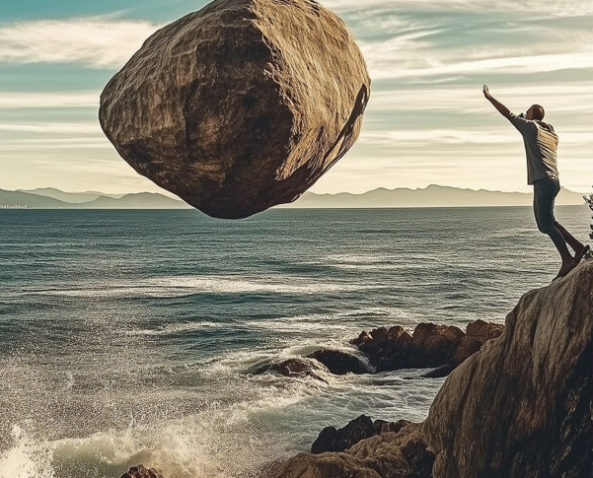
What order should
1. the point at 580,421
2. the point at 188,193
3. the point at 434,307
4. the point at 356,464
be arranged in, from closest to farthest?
the point at 580,421
the point at 188,193
the point at 356,464
the point at 434,307

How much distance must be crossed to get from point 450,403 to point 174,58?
27.0 feet

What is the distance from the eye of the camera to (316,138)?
12707 mm

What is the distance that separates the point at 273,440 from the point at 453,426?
17.6 meters

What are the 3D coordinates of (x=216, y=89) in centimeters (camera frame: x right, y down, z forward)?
(-134, -251, 1126)

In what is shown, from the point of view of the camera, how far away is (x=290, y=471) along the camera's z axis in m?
15.6

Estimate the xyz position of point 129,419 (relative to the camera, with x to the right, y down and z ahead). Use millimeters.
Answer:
(-8169, 8811, 33001)

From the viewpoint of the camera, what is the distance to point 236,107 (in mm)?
11318

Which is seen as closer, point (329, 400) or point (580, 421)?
point (580, 421)

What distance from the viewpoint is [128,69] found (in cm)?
1290

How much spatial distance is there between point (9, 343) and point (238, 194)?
1630 inches

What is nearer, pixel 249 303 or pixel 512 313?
pixel 512 313

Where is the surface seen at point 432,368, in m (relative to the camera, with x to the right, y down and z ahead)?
(7.73, 7.41, 40.68)

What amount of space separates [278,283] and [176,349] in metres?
31.9

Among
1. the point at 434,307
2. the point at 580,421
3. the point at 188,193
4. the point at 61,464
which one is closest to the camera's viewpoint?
the point at 580,421

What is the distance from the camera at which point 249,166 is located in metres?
12.1

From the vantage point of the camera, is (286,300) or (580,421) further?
(286,300)

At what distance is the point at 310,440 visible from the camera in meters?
29.2

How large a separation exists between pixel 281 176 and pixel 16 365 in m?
35.7

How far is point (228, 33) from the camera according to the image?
11.3 metres

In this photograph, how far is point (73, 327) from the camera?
179ft

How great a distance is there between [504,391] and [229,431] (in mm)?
20351

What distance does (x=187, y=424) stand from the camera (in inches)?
1257
